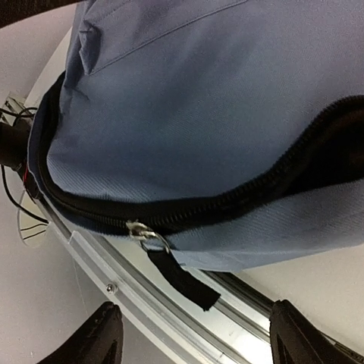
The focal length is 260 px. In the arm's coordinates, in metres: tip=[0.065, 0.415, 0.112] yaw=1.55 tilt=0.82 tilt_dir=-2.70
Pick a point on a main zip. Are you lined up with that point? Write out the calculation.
Main zip: at (138, 229)
Going straight down, the gripper lands at: (263, 278)
Gap right in the image: about -0.019 m
Gap up in the image: about 0.033 m
Image right, in the arm's axes = (cos(yaw), sin(yaw)) = (cos(1.55), sin(1.55)) = (0.021, 1.000)
Image up, in the arm's axes = (-sin(yaw), cos(yaw)) = (-1.000, 0.021)
Move = gap right * image right + gap up * image up = -0.019 * (0.021, 1.000) + 0.033 * (-1.000, 0.021) = (-0.033, -0.018) m
Goal = tip + move = (0.065, 0.415) + (-0.033, -0.018) = (0.032, 0.397) m
Length of the move = sqrt((-0.033)^2 + (-0.018)^2) = 0.038 m
Lined up (within 0.02 m)? 0.038 >= 0.02, so no
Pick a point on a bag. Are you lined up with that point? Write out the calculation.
Bag: at (181, 144)
Going straight down, the gripper lands at: (263, 278)
Gap right in the image: about -0.030 m
Gap up in the image: about 0.088 m
Image right, in the arm's axes = (cos(yaw), sin(yaw)) = (cos(1.55), sin(1.55)) = (0.021, 1.000)
Image up, in the arm's axes = (-sin(yaw), cos(yaw)) = (-1.000, 0.021)
Move = gap right * image right + gap up * image up = -0.030 * (0.021, 1.000) + 0.088 * (-1.000, 0.021) = (-0.089, -0.028) m
Goal = tip + move = (0.065, 0.415) + (-0.089, -0.028) = (-0.024, 0.387) m
Length of the move = sqrt((-0.089)^2 + (-0.028)^2) = 0.093 m
Lined up (within 0.02 m)? 0.093 >= 0.02, so no
